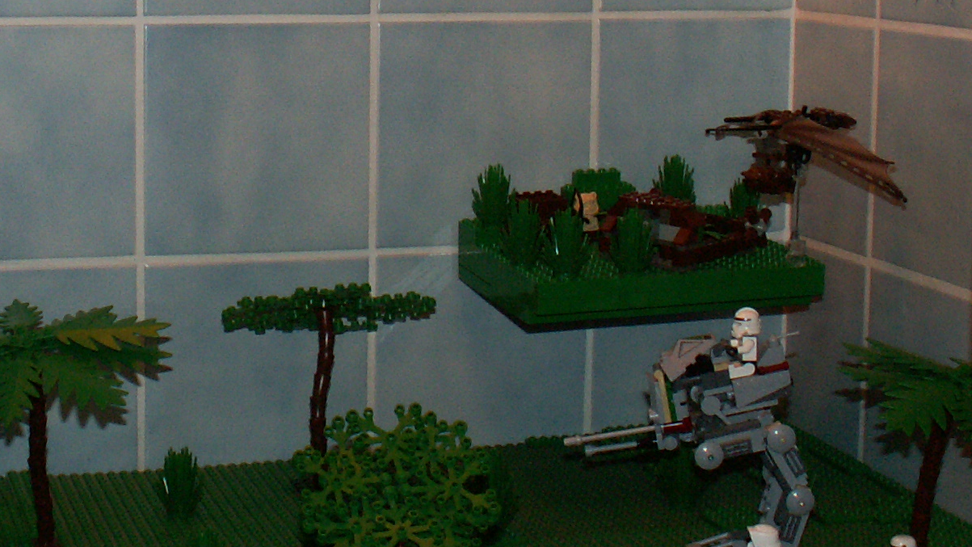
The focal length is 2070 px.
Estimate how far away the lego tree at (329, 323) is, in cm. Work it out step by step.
Edge pixels: (431, 297), (312, 449)
Real size ≈ 12.0 cm
Size in the image = √((431 - 312)² + (449 - 297)²) = 193 px
Depth = focal length · real size / size in the image = 2070 · 12.0 / 193 = 128.7 cm
